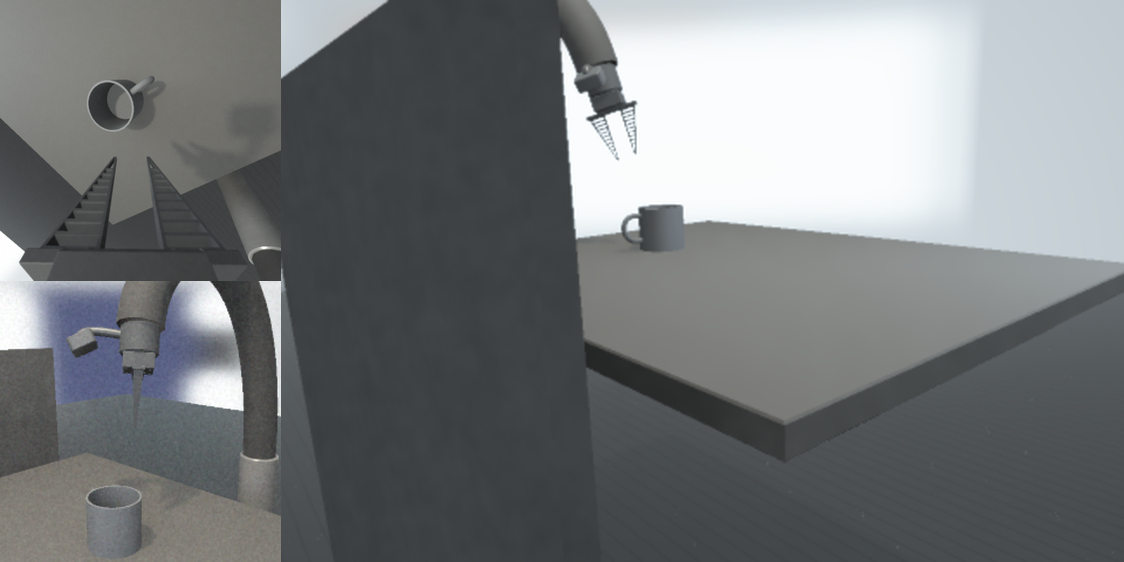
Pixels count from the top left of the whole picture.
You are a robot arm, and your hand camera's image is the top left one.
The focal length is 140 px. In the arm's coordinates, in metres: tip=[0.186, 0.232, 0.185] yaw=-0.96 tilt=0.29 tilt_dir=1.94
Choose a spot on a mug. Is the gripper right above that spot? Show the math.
Mug: at (116, 102)
Spot straight below the gripper: (153, 118)
Error right in the picture ~ -0.079 m
Error up in the picture ~ 0.028 m
Picture right, in the arm's axes = (cos(yaw), sin(yaw)) = (cos(-0.96), sin(-0.96)) = (0.574, -0.819)
Picture up, in the arm's axes = (-sin(yaw), cos(yaw)) = (0.819, 0.574)
Move = error right * picture right + error up * picture up = -0.079 * (0.574, -0.819) + 0.028 * (0.819, 0.574) = (-0.022, 0.081) m
Goal = tip + move = (0.186, 0.232) + (-0.022, 0.081) = (0.164, 0.313) m
Distance to move = sqrt((-0.022)**2 + 0.081**2) = 0.084 m
Lined up (within 0.02 m)? 0.084 >= 0.02, so no
